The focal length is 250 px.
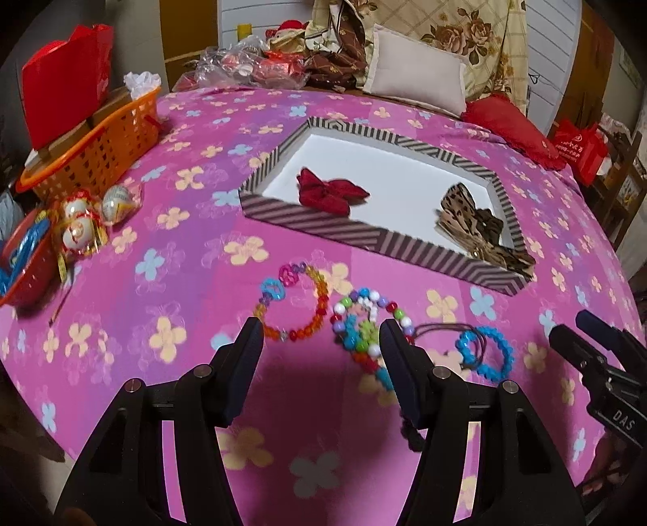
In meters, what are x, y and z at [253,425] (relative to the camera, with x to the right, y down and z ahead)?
(-0.048, 0.116, 0.148)

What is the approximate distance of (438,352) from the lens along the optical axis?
0.19 m

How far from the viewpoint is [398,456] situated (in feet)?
0.45

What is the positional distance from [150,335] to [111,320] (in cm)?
5.8

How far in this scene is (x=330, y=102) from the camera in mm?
529

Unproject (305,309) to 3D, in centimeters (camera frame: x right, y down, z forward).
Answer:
(-1.2, 3.8, 20.7)

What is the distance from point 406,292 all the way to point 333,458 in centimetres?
15.7

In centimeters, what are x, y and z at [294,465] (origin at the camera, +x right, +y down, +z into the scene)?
(-1.8, 14.0, 13.2)

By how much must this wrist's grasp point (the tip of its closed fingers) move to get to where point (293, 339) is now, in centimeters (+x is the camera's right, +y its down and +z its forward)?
(-2.0, 2.4, 5.9)

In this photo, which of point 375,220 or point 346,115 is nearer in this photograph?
point 375,220

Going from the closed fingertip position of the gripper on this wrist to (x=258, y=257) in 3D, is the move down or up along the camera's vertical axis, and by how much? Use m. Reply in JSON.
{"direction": "up", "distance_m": 0.042}

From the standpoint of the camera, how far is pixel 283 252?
0.24 metres

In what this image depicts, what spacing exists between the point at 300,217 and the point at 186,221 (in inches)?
5.50

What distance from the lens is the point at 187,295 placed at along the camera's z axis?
8.09 inches

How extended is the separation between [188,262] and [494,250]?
1.076 ft

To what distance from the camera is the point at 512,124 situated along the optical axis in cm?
55.0

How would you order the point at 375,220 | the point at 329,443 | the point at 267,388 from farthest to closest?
the point at 375,220
the point at 267,388
the point at 329,443

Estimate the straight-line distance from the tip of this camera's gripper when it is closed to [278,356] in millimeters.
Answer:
70

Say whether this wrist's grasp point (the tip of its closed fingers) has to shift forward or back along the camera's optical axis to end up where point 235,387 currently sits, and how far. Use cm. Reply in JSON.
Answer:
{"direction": "back", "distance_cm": 5.5}

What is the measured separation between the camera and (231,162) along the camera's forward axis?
1.020 feet

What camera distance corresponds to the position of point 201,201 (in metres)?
0.28

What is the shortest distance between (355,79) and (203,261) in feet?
2.82

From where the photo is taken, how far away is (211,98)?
1.774 ft

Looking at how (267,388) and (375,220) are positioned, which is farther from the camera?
(375,220)

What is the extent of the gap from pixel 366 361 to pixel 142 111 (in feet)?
1.69

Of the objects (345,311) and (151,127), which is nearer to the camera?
(345,311)

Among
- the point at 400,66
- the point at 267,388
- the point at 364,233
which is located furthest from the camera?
the point at 400,66
